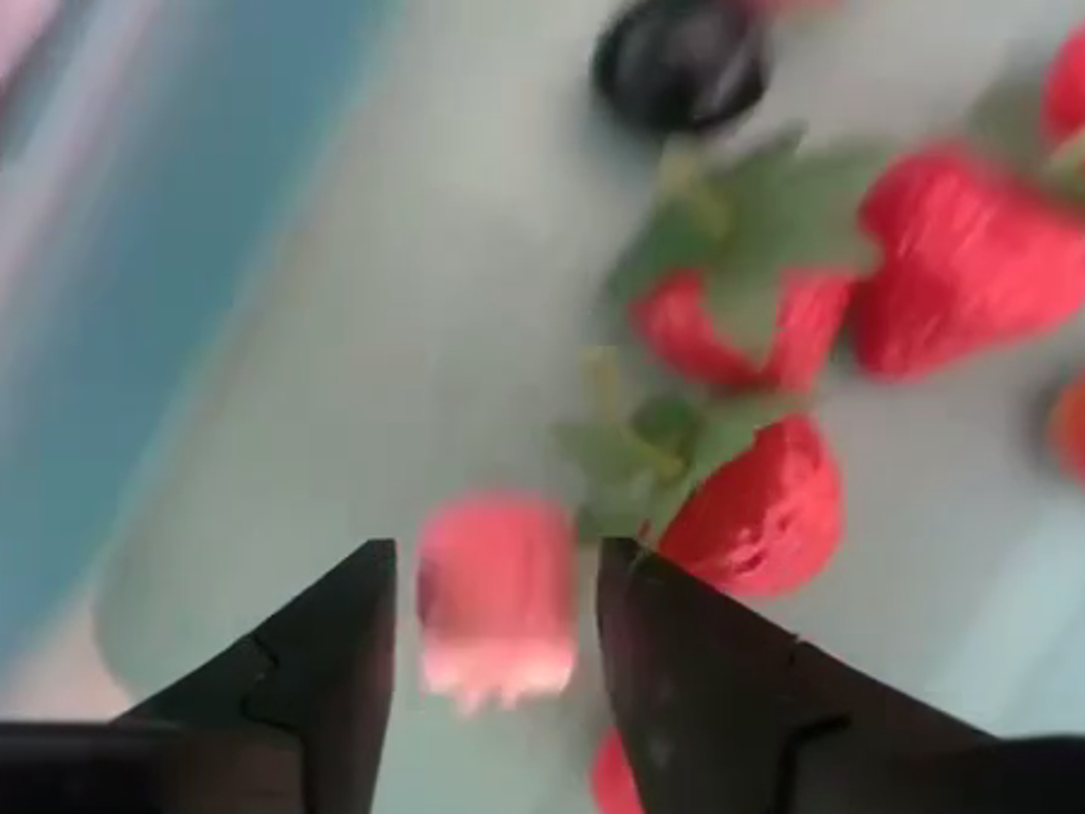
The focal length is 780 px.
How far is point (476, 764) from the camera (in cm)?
14.3
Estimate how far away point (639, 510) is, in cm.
11.4
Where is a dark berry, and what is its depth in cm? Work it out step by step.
Location: (682, 61)
Edge pixels: (591, 70), (769, 70)
Apparent span = 769 - 591 = 178 px
Actual span: about 2.7 cm
Distance from the camera = focal length * actual span / apparent span = 780 * 2.7 / 178 = 11.8 cm
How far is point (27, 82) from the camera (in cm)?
14.4
